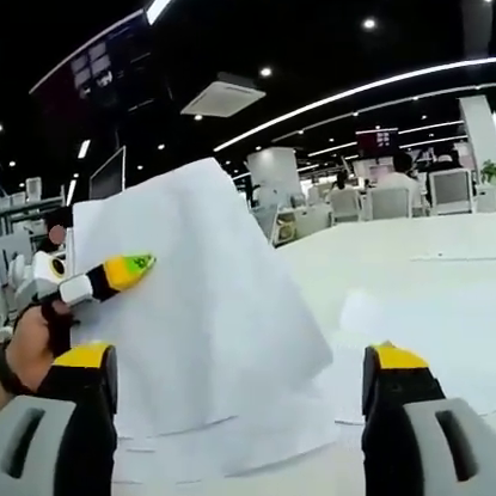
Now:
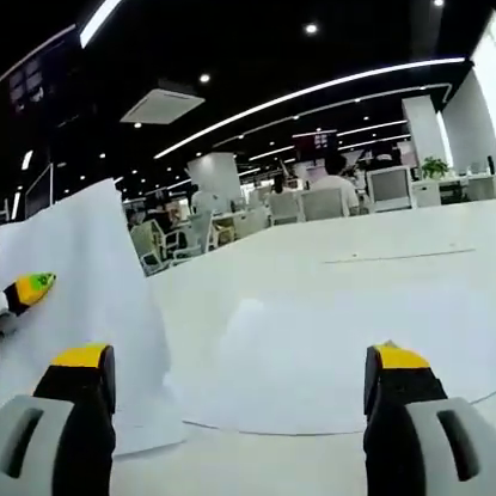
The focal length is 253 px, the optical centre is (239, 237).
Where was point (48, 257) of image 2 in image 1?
[139, 237]
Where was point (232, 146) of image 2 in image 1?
[291, 141]
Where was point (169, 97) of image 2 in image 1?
[229, 90]
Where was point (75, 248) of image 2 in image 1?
[178, 227]
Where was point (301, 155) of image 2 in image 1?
[364, 153]
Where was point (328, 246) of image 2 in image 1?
[408, 244]
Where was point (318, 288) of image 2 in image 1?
[413, 284]
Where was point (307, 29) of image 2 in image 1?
[365, 24]
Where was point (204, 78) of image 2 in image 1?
[265, 72]
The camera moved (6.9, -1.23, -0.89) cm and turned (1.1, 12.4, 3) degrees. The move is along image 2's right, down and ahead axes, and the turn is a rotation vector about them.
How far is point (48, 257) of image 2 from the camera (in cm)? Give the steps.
Same point in image 1: (139, 237)
Lens distortion: too large to triangulate
Depth by eye ≈ 23.9 cm
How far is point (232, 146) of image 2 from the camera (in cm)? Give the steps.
Same point in image 1: (291, 141)
Lens distortion: too large to triangulate
Depth by eye ≈ 533.1 cm
